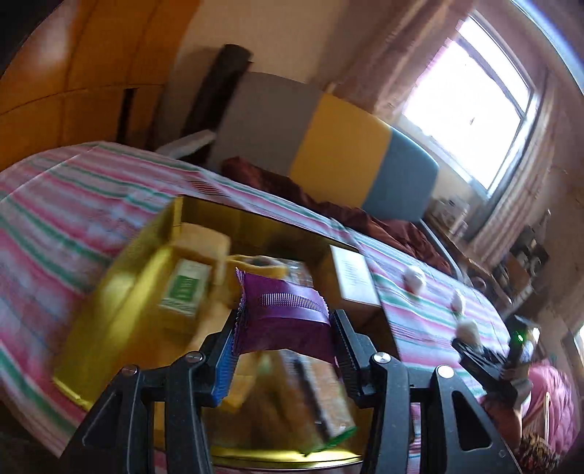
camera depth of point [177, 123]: 1033 mm
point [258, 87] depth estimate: 797 mm
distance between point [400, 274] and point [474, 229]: 1624 mm
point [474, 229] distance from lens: 1384 mm
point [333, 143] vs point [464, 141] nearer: point [333, 143]
